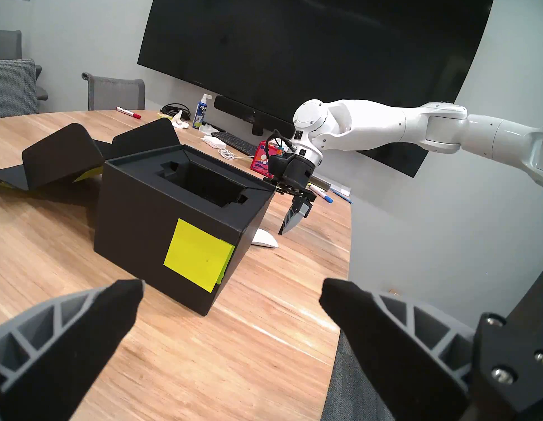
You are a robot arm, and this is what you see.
Prompt: Is the yellow-green sticky note near (199,259) less than 200 mm away from where the picture was taken?
Response: No.

Prompt: Is the spot at pixel (243,136) less than 1200 mm away from where the picture was taken?
Response: No.

Prompt: Is the spot at pixel (410,97) less than 1700 mm away from where the picture was taken?
Response: Yes.

Prompt: Is the spot at pixel (196,395) less than 100 mm away from where the picture was taken?
Response: No.

Prompt: Is the spot at pixel (200,49) less than 2000 mm away from where the picture was taken?
Response: Yes.

